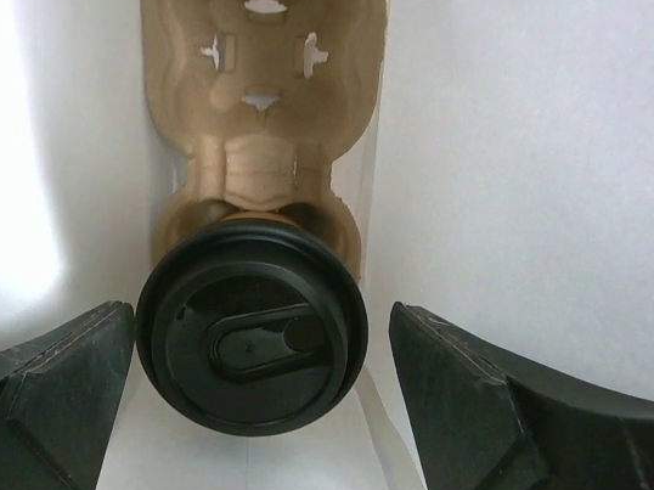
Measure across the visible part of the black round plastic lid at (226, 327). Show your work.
Actual span ≈ 6.6 cm
Opposite edges: (136, 327), (366, 327)
Span in the image = 366 - 136 = 230 px
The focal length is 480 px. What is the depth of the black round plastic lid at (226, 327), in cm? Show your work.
Distance = focal length * actual span / span in the image = 480 * 6.6 / 230 = 13.8 cm
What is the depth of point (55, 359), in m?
0.10
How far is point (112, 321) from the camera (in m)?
0.13
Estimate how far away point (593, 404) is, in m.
0.07
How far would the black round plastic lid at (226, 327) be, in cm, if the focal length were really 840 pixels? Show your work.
Distance = focal length * actual span / span in the image = 840 * 6.6 / 230 = 24.1 cm
